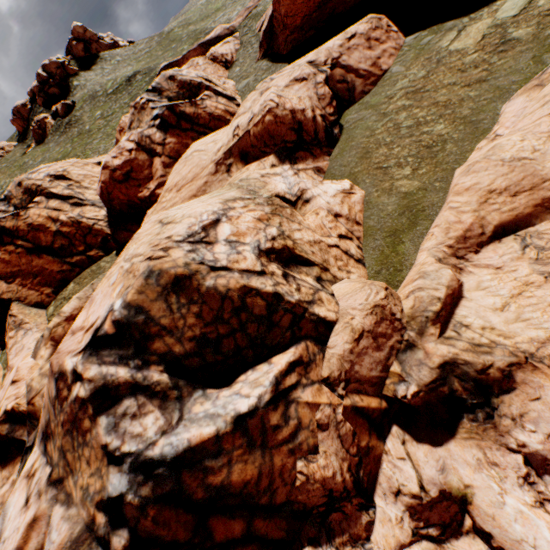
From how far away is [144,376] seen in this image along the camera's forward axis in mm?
7242

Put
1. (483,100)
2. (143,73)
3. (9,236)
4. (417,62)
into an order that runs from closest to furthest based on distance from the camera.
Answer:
(483,100) < (417,62) < (9,236) < (143,73)

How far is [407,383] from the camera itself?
23.8 feet

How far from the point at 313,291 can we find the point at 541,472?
6.54 meters

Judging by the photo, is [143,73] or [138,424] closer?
[138,424]

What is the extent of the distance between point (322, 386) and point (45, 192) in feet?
96.5

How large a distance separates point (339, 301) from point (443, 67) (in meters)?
16.6

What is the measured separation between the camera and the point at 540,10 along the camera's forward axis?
1435 cm

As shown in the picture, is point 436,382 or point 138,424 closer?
point 138,424

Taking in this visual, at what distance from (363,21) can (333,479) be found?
26407 millimetres

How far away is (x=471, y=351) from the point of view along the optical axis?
7.08 m

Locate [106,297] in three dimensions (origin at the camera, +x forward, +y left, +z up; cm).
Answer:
(849, 519, -70)

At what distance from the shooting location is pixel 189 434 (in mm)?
6270

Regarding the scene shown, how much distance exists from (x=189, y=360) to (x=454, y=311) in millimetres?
7628

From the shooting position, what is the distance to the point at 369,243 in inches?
480

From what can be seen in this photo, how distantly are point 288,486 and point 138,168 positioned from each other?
24.0 metres

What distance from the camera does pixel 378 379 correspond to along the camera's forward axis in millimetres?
7754

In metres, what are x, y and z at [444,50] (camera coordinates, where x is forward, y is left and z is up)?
(16.53, -10.20, 13.51)

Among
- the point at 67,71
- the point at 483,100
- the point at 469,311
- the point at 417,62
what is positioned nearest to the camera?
the point at 469,311

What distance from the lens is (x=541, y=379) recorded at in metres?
6.41

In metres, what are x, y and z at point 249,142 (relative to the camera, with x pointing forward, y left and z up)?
(16.62, 1.53, 8.03)

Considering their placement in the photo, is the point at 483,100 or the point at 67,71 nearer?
the point at 483,100

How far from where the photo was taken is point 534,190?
8219 mm
